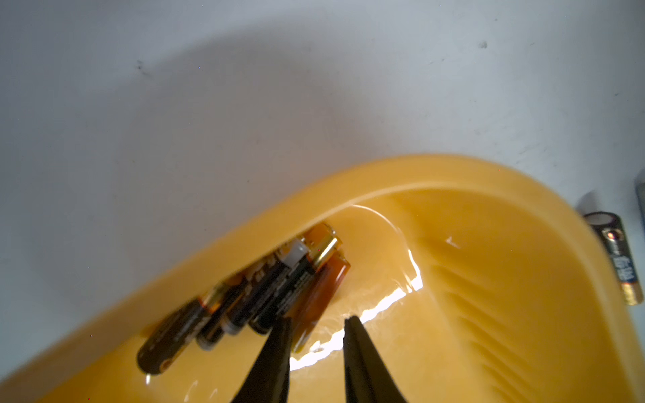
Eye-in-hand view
how far away is the point at (388, 282) from the camera in this shot
Measure in inches. Roughly is fine. Answer in JSON.

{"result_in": 4}

Checking: how far is the point at (388, 282) from the point at (183, 361)? Measure in inches. Roughly is fine. Answer in JSON.

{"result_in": 4}

Please compute the straight-line distance between the point at (414, 307) and the point at (373, 222). Measure in inches. Roughly is fine. Answer in JSON.

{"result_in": 2}

